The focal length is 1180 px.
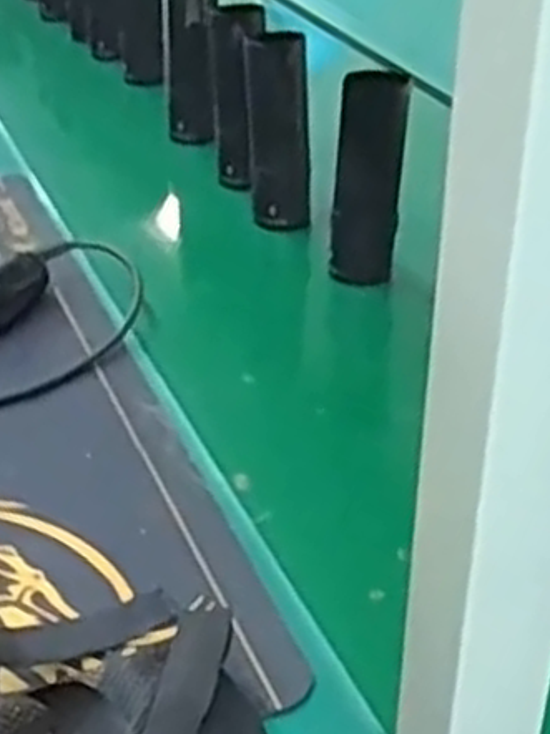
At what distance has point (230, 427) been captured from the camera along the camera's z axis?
32.73 inches

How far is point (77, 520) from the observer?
72.3 cm

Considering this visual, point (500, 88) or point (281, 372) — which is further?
point (281, 372)

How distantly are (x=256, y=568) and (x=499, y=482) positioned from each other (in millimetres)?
347

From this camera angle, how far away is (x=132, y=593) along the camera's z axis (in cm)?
64.6

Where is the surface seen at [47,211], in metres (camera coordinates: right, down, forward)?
(-0.221, -0.149, 1.161)

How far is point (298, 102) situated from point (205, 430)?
1.326ft

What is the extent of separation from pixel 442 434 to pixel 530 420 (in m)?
0.03

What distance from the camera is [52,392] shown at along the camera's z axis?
84.8 cm

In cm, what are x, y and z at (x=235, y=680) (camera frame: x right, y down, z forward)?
(-2.0, 15.8, 58.1)

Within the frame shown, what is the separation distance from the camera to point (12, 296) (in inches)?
37.03

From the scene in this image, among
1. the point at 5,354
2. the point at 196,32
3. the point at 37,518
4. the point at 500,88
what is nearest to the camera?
the point at 500,88

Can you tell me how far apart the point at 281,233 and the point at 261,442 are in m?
0.36

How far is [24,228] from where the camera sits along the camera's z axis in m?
1.12

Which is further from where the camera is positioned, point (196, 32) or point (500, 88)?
point (196, 32)

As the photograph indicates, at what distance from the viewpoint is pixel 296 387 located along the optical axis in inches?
35.90

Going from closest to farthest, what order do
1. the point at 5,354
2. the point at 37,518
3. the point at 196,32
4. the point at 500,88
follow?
the point at 500,88, the point at 37,518, the point at 5,354, the point at 196,32

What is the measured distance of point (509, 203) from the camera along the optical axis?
30.3cm

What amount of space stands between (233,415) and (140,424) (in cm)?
7.5

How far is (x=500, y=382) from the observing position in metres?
0.32

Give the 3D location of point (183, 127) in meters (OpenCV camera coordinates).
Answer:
(-0.102, -0.263, 1.338)

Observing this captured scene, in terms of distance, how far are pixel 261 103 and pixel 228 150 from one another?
0.08 meters
